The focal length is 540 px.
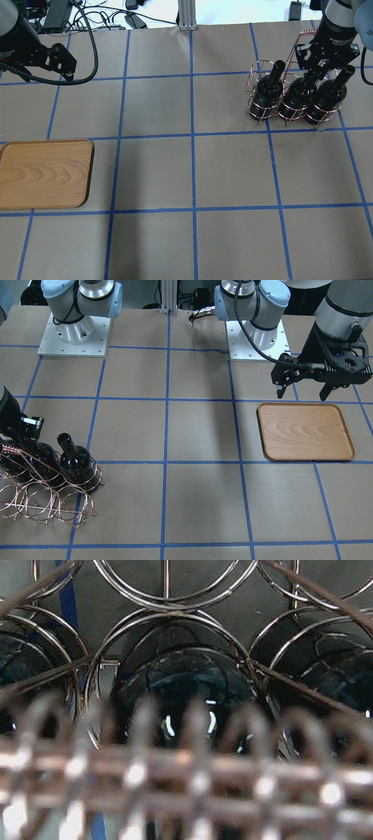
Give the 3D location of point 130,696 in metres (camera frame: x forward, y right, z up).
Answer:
(0.229, -0.024, 0.002)

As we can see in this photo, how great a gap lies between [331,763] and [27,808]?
0.216ft

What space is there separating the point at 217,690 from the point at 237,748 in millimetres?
25

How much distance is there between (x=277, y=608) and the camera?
363mm

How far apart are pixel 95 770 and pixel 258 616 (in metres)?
0.264

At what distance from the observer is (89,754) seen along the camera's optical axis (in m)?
0.121

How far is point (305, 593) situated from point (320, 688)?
119 millimetres

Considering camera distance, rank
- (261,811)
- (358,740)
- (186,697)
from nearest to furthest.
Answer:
(261,811)
(358,740)
(186,697)

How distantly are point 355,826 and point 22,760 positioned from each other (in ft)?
0.237

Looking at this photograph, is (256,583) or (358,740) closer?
(358,740)

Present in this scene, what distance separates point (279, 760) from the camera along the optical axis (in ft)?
0.701

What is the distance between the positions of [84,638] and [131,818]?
0.254m

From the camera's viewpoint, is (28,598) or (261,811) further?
(28,598)

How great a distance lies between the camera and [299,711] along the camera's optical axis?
267 millimetres

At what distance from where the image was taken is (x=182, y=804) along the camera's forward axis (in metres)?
0.119

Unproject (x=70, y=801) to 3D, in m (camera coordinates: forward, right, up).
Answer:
(0.117, -0.025, -0.022)

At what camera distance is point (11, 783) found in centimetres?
12.0

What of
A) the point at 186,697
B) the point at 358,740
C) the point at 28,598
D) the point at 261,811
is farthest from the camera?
the point at 28,598

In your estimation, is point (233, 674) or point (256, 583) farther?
point (256, 583)

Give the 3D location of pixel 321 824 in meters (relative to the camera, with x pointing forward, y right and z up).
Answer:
(0.111, 0.027, -0.025)

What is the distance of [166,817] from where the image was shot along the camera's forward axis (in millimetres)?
121

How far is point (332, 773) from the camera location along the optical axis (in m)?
0.113

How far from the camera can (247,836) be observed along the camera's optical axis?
14.6 cm
